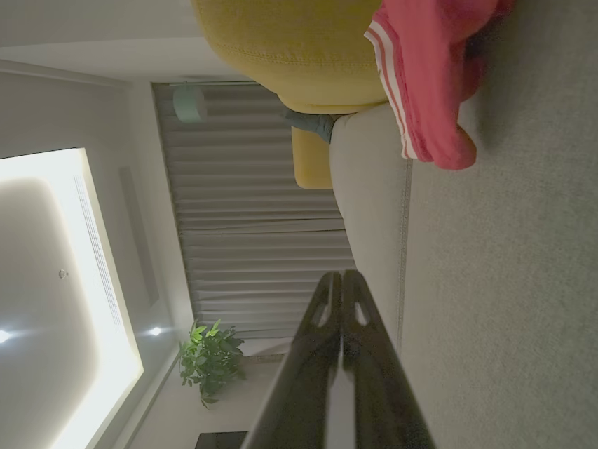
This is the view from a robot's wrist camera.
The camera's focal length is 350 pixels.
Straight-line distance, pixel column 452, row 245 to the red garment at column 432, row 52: 14 cm.
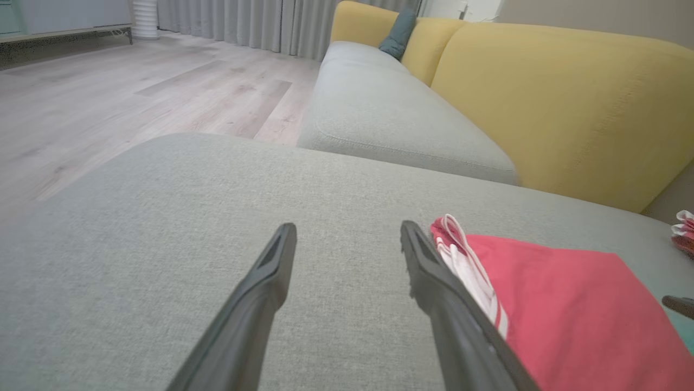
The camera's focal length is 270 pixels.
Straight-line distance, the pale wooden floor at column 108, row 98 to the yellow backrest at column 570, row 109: 192 cm.
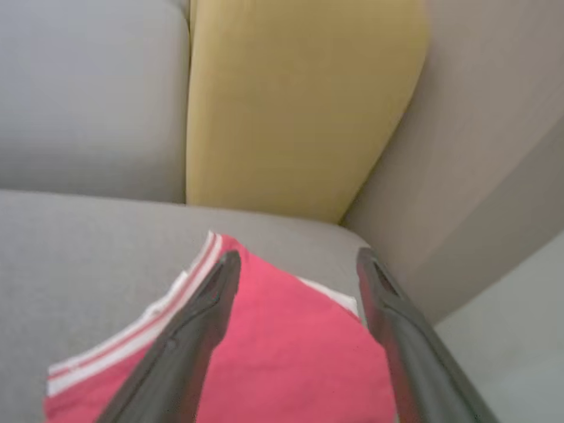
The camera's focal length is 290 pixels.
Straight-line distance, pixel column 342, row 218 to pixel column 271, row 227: 23 cm.
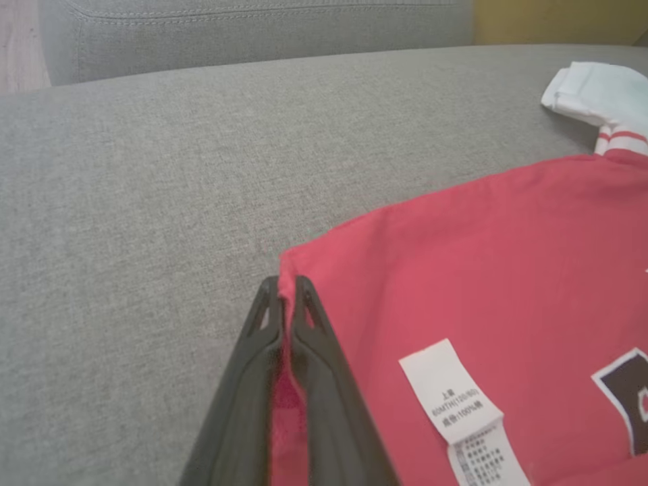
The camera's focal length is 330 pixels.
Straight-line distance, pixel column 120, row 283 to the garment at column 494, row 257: 18 cm.
